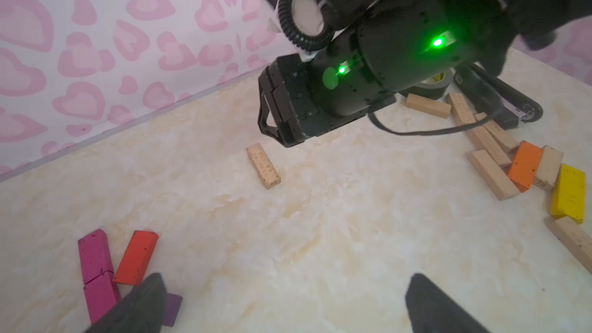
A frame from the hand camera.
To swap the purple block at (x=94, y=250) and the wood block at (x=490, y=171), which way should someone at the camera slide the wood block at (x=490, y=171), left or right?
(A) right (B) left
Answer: (B)
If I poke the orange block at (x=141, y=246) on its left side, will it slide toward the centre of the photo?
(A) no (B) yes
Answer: (B)
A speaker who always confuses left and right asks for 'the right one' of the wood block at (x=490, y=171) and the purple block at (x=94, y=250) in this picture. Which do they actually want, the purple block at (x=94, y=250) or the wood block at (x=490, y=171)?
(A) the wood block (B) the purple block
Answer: (B)
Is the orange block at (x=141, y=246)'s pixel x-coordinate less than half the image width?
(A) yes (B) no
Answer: (A)
